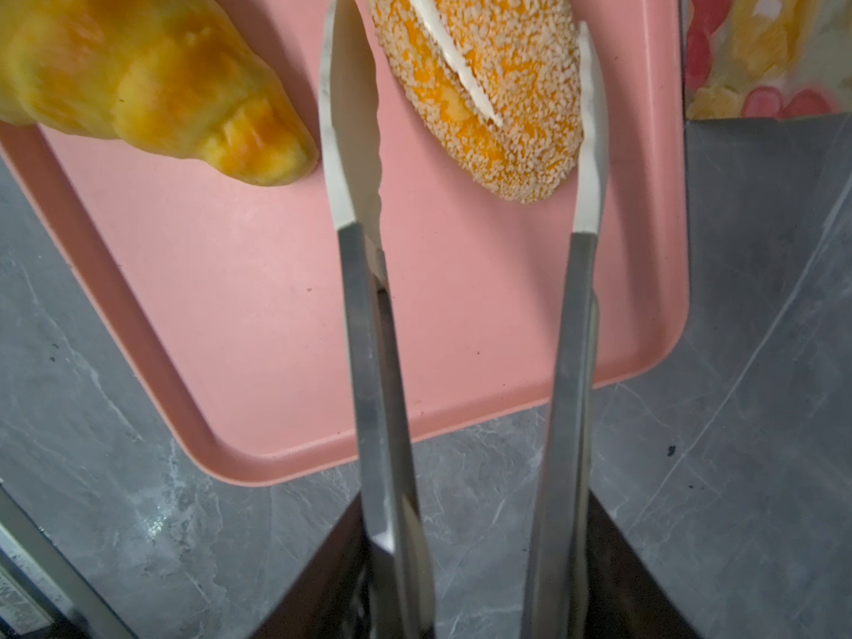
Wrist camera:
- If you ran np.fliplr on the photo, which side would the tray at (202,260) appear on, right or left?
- right
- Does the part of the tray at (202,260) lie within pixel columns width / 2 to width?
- no
